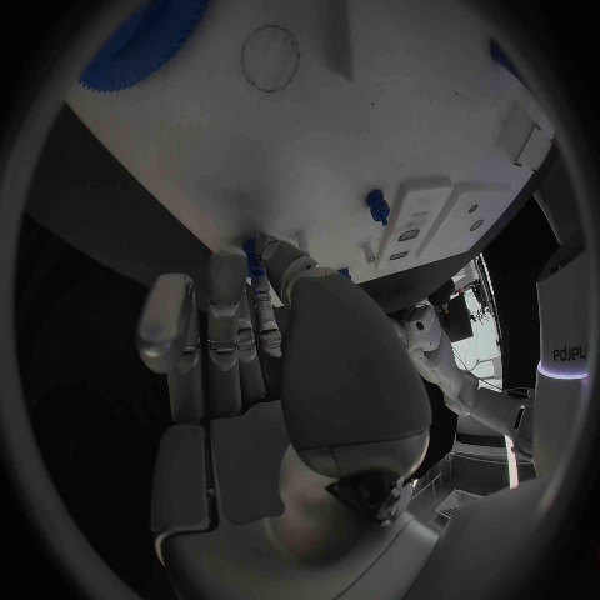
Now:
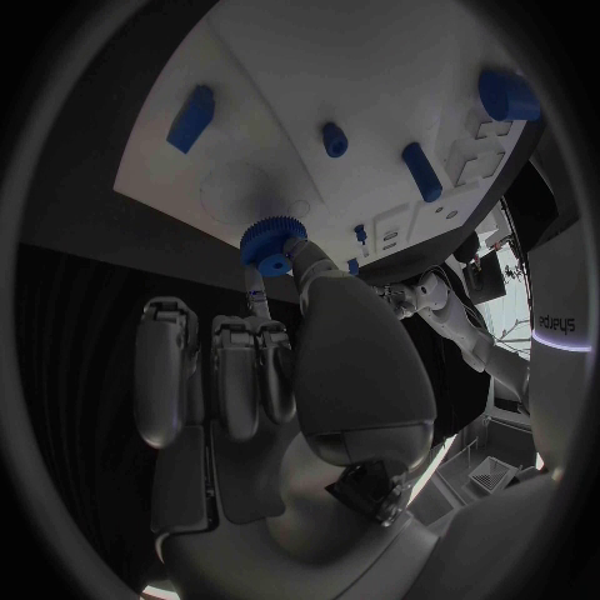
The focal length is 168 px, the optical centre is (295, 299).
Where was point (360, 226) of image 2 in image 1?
[378, 195]
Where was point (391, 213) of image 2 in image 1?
[430, 183]
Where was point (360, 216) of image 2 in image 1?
[387, 167]
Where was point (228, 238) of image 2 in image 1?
[109, 130]
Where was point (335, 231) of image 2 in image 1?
[337, 187]
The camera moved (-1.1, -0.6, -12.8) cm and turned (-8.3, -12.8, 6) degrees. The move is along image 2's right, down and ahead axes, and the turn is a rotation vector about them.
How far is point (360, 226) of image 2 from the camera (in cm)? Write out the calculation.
In image 1: (378, 195)
Lens distortion: too large to triangulate
Depth ≈ 20.6 cm
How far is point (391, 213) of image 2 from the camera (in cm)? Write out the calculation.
In image 1: (430, 183)
Lens distortion: too large to triangulate
Depth ≈ 18.5 cm
